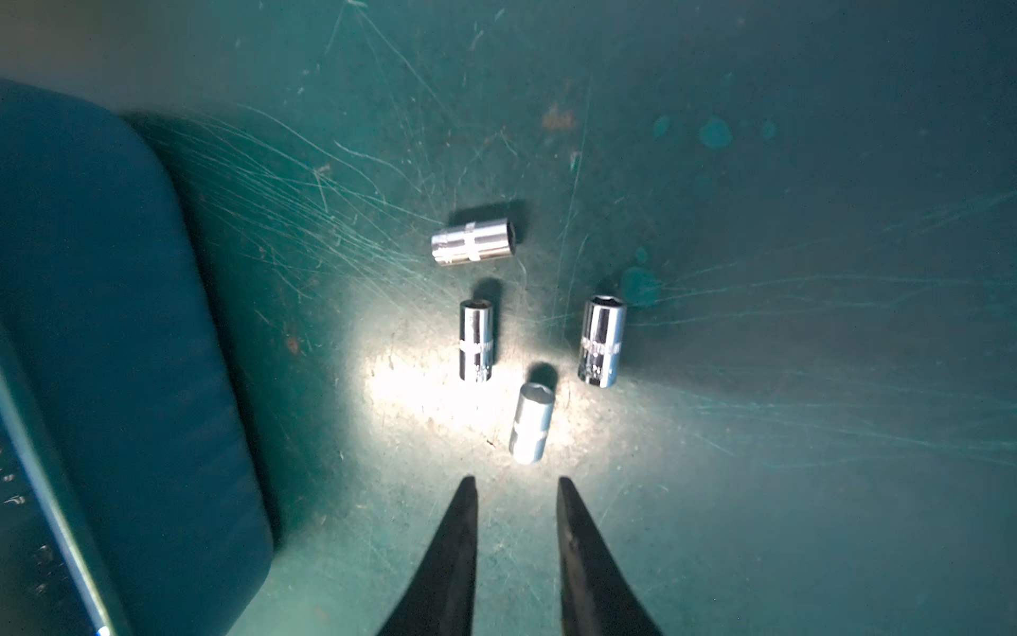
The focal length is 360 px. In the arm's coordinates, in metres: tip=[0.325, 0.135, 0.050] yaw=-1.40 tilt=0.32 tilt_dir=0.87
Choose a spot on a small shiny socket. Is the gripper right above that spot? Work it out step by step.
Small shiny socket: at (534, 407)
Going straight down, the gripper lands at: (526, 443)
Error right in the picture ~ 0.002 m
Error up in the picture ~ 0.013 m
Picture right, in the arm's axes = (cos(yaw), sin(yaw)) = (cos(-1.40), sin(-1.40)) = (0.170, -0.985)
Picture up, in the arm's axes = (-sin(yaw), cos(yaw)) = (0.985, 0.170)
Move = error right * picture right + error up * picture up = 0.002 * (0.170, -0.985) + 0.013 * (0.985, 0.170) = (0.013, 0.000) m
New position = tip + move = (0.325, 0.135) + (0.013, 0.000) = (0.338, 0.135) m
Distance to move = sqrt(0.013**2 + 0.000**2) = 0.013 m
Lined up (within 0.02 m)? 0.013 < 0.02, so yes
